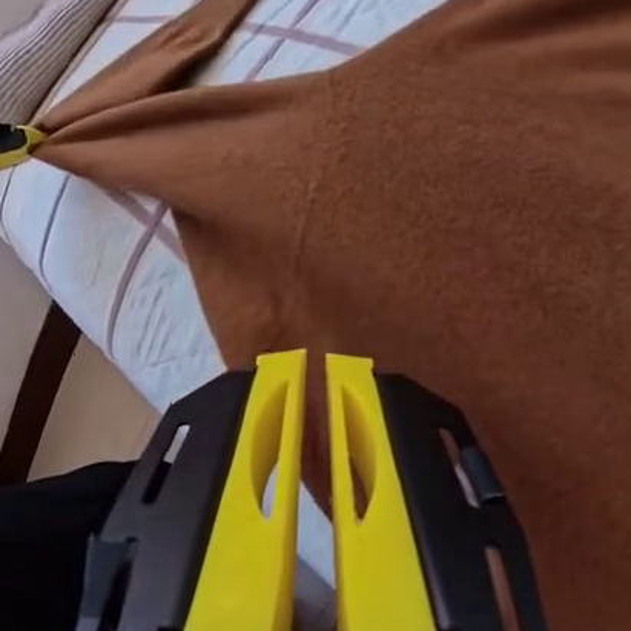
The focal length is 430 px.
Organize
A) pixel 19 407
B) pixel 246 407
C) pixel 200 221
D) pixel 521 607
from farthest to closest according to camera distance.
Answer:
pixel 19 407, pixel 200 221, pixel 246 407, pixel 521 607

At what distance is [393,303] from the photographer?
211 mm

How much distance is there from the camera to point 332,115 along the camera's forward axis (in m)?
0.26

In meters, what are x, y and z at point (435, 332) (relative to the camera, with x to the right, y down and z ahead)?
(0.057, 0.007, 0.199)

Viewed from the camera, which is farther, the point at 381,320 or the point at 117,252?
the point at 117,252

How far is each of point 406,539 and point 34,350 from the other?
1431 millimetres

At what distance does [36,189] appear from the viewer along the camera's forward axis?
0.45 m

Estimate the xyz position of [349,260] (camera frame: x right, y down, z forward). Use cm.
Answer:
(1.8, -2.9, 22.8)

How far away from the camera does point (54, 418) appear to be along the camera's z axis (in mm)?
1314

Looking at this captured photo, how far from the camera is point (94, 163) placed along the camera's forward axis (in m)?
0.34

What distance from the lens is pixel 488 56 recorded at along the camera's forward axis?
0.731ft

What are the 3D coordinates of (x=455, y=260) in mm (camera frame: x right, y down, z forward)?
(67, -28, 203)

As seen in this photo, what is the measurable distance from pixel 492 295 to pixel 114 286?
0.952 ft

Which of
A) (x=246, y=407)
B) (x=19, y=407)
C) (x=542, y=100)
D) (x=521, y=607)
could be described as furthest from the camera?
(x=19, y=407)

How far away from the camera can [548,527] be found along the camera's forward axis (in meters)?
0.16

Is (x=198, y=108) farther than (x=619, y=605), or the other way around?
(x=198, y=108)

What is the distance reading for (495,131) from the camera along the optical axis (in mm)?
210

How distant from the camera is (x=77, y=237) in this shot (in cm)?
38.4

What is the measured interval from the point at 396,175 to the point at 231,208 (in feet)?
0.34

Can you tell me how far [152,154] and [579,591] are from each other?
1.272ft

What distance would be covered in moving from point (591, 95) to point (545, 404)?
6.56 inches

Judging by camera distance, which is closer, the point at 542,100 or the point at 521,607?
the point at 521,607
